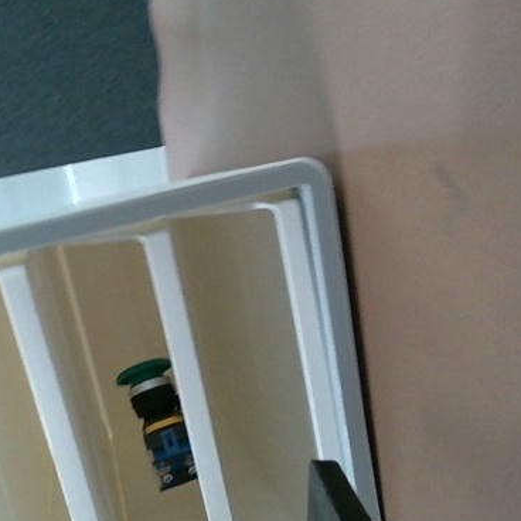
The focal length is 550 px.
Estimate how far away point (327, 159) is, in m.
0.273
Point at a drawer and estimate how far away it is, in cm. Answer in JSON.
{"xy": [191, 404], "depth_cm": 26.9}
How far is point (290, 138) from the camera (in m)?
0.309
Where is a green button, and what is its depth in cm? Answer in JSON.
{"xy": [153, 412], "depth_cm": 34.1}
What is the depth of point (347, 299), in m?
0.274
